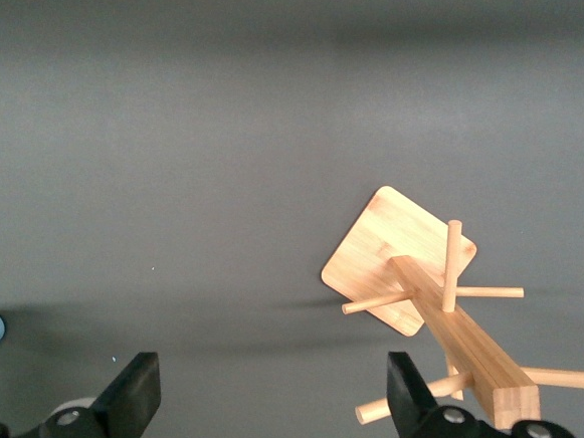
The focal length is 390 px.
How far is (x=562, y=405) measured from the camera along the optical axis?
553 mm

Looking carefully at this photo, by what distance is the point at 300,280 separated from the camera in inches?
21.94

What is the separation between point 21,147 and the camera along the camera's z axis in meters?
0.562

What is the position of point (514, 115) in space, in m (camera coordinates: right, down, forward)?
(0.294, -0.138, 0.515)

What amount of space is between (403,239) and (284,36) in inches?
12.46

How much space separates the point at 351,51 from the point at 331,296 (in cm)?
33.7

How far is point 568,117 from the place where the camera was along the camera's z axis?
0.511 m

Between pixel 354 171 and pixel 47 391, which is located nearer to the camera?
pixel 354 171

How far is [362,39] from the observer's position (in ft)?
1.697

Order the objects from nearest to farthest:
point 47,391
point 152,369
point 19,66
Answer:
point 152,369, point 19,66, point 47,391

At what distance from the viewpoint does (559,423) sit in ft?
1.824

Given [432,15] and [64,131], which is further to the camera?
[64,131]

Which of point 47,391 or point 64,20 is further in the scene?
point 47,391

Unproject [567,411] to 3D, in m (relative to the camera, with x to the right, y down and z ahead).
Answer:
(0.400, 0.280, 0.554)

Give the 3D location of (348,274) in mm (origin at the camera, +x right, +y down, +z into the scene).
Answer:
(78, 78, 542)

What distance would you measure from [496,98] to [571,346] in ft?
1.193

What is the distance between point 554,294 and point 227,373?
483 mm

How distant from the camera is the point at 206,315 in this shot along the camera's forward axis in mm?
572

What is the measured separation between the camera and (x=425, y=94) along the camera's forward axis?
52.0 cm

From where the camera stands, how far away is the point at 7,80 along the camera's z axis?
55.2 centimetres

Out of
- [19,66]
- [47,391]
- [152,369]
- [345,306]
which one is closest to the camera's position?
[152,369]

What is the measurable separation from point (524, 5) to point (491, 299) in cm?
39.1

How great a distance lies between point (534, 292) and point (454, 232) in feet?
1.112
